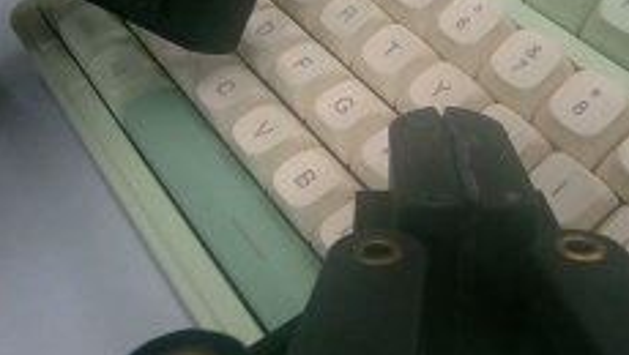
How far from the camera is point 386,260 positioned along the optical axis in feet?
0.23

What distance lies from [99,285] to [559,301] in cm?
14.3

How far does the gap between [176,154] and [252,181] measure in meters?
0.02

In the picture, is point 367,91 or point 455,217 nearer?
point 455,217

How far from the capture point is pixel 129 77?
172mm

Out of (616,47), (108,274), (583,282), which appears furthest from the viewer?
(108,274)

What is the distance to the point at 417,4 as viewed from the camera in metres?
0.15

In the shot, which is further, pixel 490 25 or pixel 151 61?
pixel 151 61

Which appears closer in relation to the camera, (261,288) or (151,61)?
(261,288)

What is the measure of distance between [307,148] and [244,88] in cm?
2.6

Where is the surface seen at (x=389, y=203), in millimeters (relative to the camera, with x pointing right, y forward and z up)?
(11, 86, -4)

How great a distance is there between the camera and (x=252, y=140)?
148 millimetres

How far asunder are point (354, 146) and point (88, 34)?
0.312 ft

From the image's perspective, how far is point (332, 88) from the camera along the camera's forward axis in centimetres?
14.9

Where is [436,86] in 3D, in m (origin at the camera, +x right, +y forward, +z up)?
(0.029, 0.140, 0.022)

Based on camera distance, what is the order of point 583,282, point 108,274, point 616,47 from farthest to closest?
point 108,274 → point 616,47 → point 583,282

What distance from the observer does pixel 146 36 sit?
0.594ft

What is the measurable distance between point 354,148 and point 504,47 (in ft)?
0.14

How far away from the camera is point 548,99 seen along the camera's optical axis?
127 millimetres

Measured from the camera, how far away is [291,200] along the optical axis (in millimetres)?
137

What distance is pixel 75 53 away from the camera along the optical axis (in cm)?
18.8

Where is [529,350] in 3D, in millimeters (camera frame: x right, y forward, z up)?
(28, 75, -23)
